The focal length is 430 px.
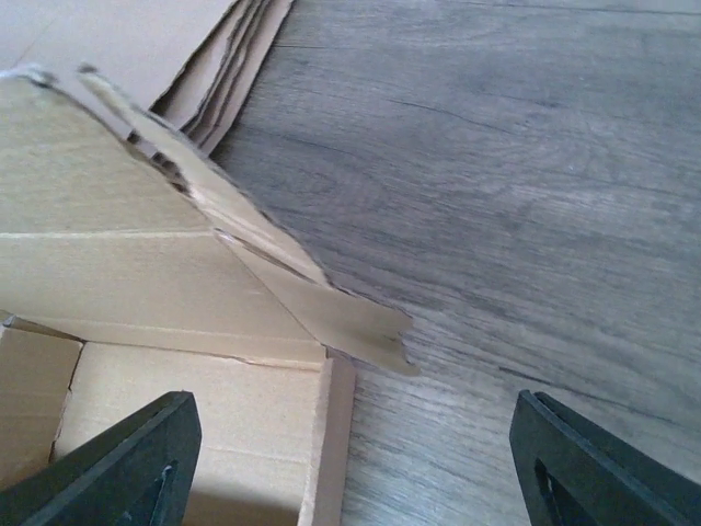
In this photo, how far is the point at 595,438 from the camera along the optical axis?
0.225 feet

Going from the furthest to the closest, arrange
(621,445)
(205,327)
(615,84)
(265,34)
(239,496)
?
(265,34) > (615,84) > (239,496) > (205,327) > (621,445)

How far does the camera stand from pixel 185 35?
0.304m

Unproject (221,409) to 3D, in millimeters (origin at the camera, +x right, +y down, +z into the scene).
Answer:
(-70, 80, 234)

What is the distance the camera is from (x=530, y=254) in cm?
22.3

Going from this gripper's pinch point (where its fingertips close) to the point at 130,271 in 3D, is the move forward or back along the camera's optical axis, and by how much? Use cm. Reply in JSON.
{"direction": "forward", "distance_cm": 4.5}

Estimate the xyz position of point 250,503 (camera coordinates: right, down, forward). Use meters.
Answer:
(-0.050, 0.121, 0.214)

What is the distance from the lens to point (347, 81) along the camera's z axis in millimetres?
292

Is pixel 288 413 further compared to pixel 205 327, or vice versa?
pixel 288 413

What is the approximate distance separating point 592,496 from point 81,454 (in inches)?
3.07

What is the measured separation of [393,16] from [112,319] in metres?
0.268

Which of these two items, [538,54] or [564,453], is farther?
[538,54]

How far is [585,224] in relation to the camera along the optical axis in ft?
0.727

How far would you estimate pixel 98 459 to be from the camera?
0.204 ft

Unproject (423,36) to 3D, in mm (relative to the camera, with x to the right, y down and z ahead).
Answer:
(51, -154, 290)

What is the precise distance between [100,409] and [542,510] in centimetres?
25.5

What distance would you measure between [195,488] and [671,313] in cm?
25.2

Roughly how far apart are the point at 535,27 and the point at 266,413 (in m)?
0.285

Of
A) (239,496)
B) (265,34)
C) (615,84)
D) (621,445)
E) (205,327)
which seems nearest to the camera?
(621,445)

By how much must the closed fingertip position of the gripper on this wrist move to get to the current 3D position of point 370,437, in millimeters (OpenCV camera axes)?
(10, 52, 116)

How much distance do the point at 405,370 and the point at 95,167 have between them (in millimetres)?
151

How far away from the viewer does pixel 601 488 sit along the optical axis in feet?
0.205

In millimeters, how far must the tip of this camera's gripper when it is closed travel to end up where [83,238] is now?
94

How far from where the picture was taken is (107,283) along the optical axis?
0.517ft

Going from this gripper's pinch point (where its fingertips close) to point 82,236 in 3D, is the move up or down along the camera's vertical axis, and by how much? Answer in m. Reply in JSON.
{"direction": "up", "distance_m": 0.042}

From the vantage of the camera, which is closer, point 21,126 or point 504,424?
point 21,126

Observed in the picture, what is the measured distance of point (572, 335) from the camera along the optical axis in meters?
0.205
